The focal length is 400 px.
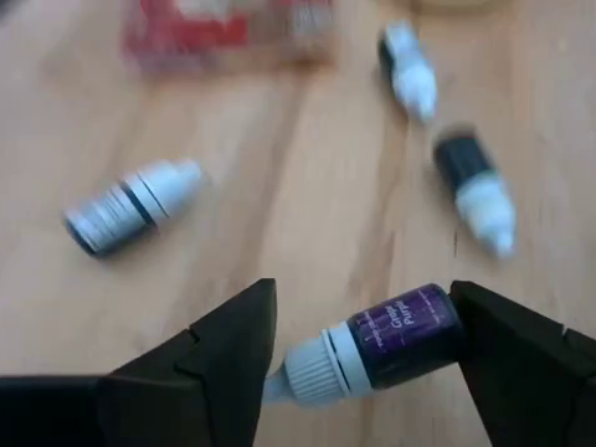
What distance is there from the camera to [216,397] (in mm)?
65

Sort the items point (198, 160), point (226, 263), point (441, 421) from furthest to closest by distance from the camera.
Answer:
point (198, 160)
point (226, 263)
point (441, 421)

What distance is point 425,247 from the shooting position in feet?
0.479

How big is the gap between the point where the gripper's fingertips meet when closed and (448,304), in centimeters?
2.5

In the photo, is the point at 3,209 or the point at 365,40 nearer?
the point at 3,209

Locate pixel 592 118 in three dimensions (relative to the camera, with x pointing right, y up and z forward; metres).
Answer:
(0.132, 0.047, 0.171)

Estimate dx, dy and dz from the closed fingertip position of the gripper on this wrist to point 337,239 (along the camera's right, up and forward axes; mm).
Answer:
(-2, 13, 42)

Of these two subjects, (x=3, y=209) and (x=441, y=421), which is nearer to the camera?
(x=441, y=421)

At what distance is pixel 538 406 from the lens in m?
0.066

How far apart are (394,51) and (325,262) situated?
4.03 inches

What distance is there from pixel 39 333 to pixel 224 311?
0.094m

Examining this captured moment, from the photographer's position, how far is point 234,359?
0.235 feet

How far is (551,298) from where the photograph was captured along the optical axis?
13.3cm

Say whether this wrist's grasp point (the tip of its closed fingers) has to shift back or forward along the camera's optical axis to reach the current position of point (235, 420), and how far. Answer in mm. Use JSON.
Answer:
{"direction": "back", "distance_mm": 34}

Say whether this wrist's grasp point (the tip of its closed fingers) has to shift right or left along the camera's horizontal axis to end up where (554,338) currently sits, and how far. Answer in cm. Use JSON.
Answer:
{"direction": "right", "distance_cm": 2.9}

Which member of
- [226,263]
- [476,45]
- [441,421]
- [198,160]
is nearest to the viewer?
[441,421]

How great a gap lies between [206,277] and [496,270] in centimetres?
10.4

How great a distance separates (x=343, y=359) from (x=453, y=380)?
2.05 inches

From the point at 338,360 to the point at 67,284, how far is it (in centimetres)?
10.9

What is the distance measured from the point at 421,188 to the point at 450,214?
16 mm

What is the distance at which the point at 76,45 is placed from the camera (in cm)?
22.0

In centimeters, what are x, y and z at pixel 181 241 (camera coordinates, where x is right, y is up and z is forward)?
(-4.4, -0.7, 15.5)

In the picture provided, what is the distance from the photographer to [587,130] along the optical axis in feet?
0.553

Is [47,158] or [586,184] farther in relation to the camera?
[47,158]

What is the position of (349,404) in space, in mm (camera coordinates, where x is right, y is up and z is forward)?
(16, -56, 122)

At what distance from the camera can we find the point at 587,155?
16.2cm

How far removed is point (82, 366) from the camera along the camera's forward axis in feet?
0.440
